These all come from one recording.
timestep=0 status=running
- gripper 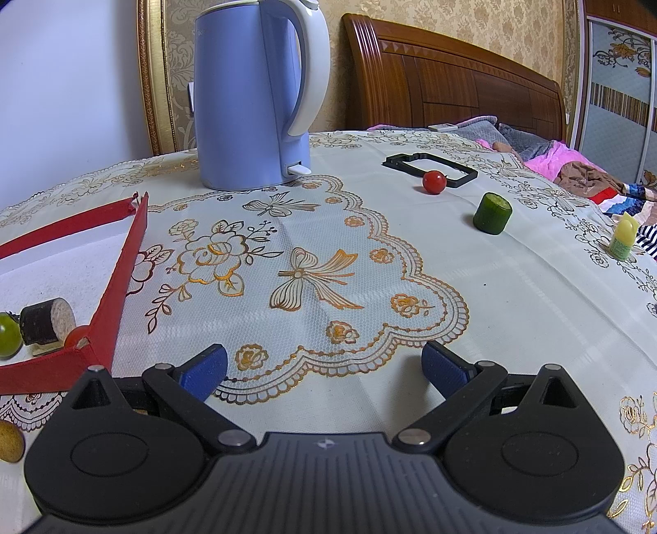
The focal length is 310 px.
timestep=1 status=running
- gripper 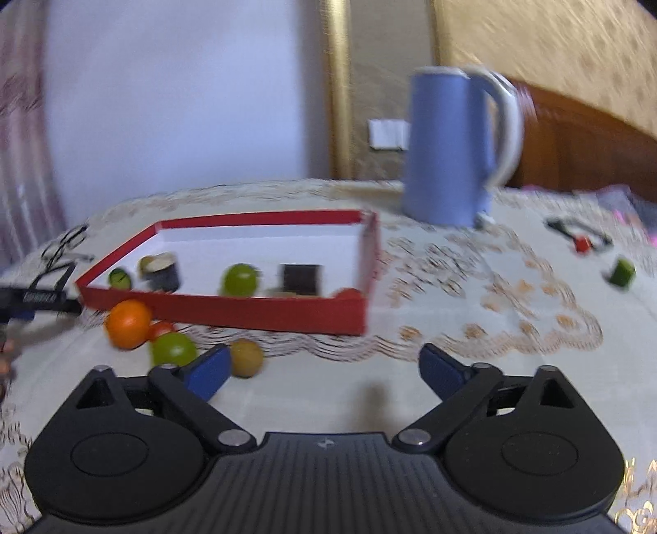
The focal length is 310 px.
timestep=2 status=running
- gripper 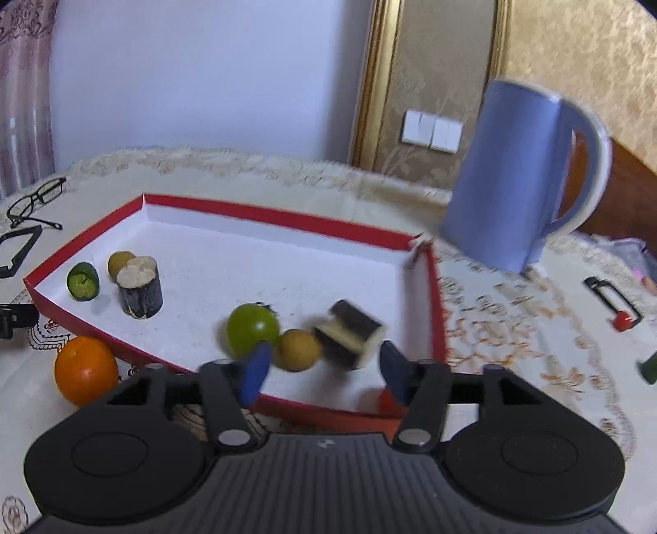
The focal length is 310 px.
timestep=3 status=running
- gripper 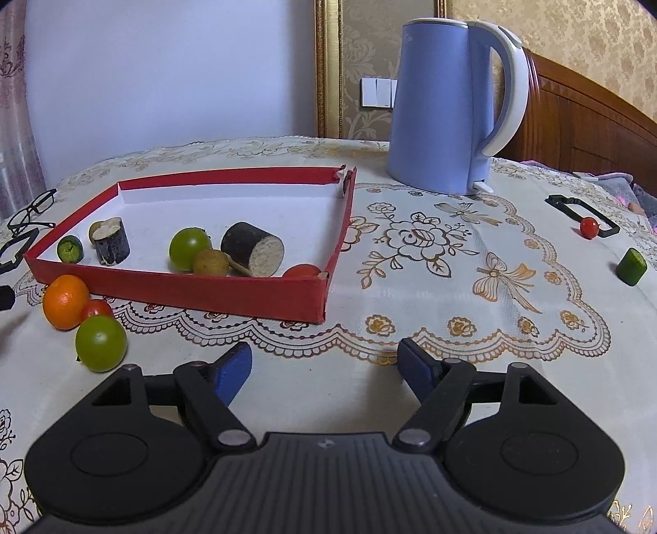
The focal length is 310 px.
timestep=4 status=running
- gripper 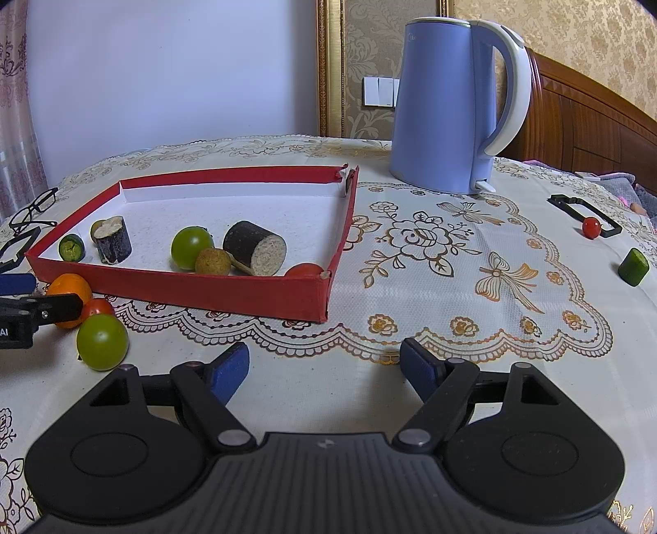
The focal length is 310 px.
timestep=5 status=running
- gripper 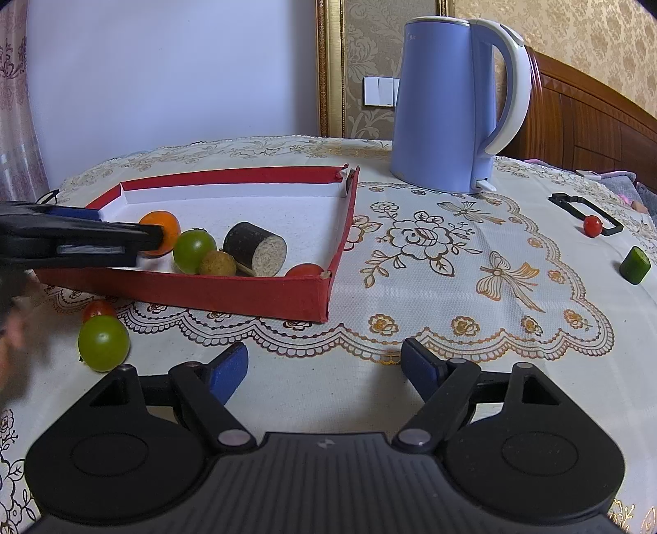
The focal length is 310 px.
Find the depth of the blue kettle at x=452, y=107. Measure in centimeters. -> About 29.8 cm.
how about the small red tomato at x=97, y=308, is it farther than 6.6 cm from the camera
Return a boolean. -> True
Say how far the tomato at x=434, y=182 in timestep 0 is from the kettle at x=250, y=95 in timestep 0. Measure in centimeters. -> ~22.1 cm
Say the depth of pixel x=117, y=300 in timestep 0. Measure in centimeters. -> I'd say 16.4 cm.
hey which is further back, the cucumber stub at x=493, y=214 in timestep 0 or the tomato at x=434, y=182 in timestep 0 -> That would be the tomato.
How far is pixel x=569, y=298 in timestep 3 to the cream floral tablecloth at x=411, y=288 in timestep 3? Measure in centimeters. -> It comes to 14.0 cm.
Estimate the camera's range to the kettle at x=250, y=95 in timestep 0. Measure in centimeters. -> The depth is 27.9 cm.
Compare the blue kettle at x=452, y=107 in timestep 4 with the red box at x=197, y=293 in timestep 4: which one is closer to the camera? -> Looks like the red box.
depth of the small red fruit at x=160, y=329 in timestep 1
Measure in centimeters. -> Somewhere near 20.7 cm.
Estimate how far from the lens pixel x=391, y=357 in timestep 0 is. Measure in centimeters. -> Looks like 15.5 cm.
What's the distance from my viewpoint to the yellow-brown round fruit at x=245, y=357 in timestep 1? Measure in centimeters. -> Depth: 18.5 cm.
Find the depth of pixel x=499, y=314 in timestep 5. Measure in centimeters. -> 18.1 cm from the camera.
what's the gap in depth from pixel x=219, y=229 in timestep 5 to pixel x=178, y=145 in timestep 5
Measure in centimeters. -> Estimated 61.4 cm.
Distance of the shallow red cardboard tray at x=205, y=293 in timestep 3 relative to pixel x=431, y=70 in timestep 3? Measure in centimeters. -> It comes to 33.6 cm.
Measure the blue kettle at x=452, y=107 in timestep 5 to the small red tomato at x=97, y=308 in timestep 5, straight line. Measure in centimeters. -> They're about 39.4 cm apart.
